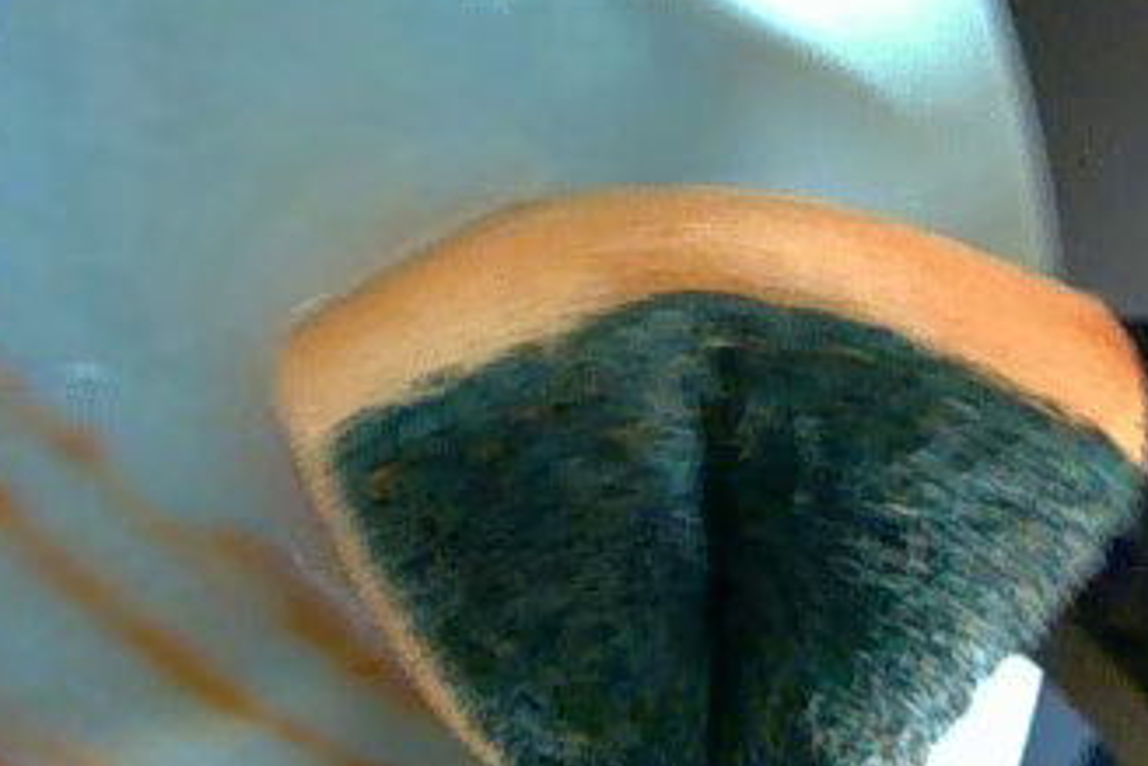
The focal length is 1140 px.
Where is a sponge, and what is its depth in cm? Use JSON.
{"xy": [726, 435], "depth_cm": 7.2}
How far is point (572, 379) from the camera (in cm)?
7.1
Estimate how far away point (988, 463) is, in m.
0.074
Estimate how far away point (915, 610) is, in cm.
7.2
